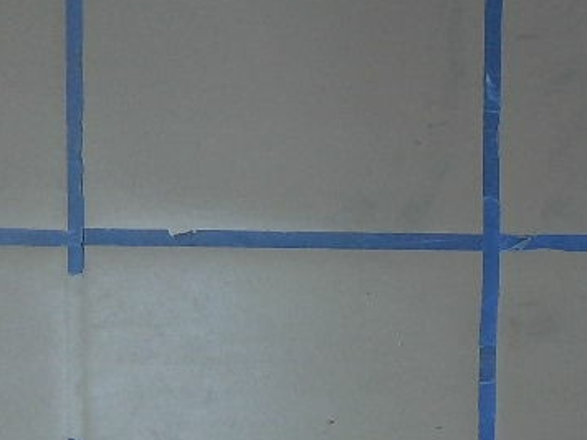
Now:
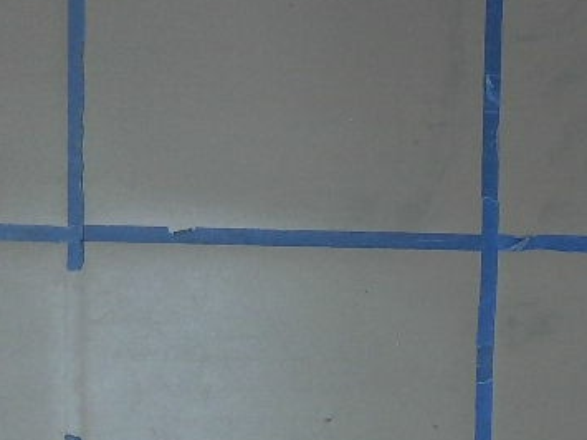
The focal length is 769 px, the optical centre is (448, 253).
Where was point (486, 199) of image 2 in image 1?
[488, 199]
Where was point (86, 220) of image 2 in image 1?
[87, 224]
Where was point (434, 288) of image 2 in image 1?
[435, 289]
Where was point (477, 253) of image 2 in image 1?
[478, 254]
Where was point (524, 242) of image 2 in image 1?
[526, 241]
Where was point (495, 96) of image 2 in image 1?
[495, 96]
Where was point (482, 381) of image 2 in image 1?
[484, 381]
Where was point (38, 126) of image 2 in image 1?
[38, 130]
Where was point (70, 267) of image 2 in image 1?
[71, 271]
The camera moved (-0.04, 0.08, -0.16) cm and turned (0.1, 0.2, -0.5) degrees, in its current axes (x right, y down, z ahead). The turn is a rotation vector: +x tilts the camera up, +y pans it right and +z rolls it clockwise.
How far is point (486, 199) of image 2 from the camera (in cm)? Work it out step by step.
Match in image 1: (488, 199)
Lens distortion: small
Corrected for the turn = (488, 199) rotated by (-0.1, -0.2, 0.5) degrees = (486, 201)
Parallax in y = 201 − 199 = 2 px, too small to triangulate
Depth by eye ≈ 45.6 cm
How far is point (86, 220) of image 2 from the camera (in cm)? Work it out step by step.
Match in image 1: (87, 224)
Lens distortion: small
Corrected for the turn = (87, 224) rotated by (-0.1, -0.2, 0.5) degrees = (84, 222)
Parallax in x = 84 − 86 = -2 px, too small to triangulate
Depth by eye ≈ 45.5 cm
